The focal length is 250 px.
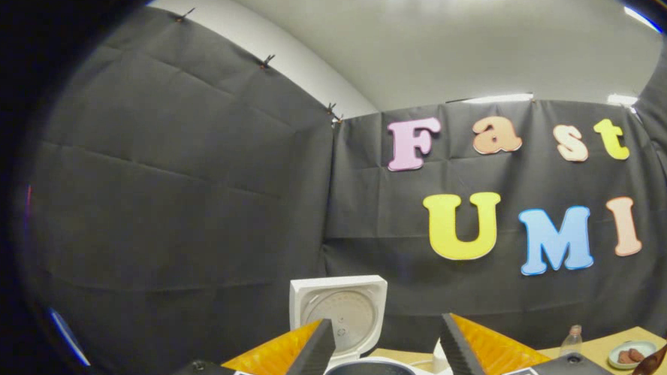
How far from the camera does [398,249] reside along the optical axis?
97.6 cm

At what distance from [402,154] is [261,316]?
3.543 ft

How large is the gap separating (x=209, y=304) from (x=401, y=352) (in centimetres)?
80.2

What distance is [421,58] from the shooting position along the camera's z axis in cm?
216.6

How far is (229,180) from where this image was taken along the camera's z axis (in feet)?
2.80

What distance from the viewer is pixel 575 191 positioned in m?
0.63

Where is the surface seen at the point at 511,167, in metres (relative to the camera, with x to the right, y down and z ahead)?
(0.776, -0.124, 0.847)

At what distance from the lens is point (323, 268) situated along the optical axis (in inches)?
44.75

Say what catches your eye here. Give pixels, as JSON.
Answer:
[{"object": "clear bottle", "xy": [570, 340]}, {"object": "wooden spoon", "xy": [651, 363]}]

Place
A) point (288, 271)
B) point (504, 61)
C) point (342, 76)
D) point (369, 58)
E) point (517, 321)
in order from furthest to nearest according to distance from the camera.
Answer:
point (342, 76)
point (369, 58)
point (504, 61)
point (288, 271)
point (517, 321)

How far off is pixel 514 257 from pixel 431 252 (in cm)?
35.2

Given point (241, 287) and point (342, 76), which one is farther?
point (342, 76)

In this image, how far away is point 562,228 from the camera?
2.028ft

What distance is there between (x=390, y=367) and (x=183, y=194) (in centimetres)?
81.2

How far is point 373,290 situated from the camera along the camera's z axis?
19.62 inches

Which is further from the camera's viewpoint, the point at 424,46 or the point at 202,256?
the point at 424,46

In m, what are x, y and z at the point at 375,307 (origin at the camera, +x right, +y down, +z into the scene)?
(0.090, 0.323, 0.497)

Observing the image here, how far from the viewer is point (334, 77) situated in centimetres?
263.1
